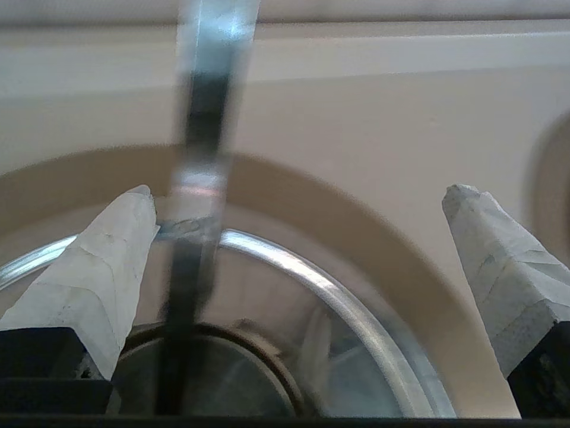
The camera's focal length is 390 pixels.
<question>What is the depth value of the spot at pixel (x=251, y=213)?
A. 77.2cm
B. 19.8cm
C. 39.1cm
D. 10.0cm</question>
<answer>B</answer>
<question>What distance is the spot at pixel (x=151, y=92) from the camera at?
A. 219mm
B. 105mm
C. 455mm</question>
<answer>A</answer>
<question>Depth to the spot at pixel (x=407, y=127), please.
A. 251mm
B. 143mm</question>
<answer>A</answer>
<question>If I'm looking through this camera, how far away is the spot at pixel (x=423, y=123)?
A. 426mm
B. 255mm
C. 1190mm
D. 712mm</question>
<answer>B</answer>
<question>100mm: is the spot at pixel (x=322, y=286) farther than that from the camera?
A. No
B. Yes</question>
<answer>B</answer>
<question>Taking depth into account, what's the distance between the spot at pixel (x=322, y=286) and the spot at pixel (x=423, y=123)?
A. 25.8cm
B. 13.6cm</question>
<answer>B</answer>
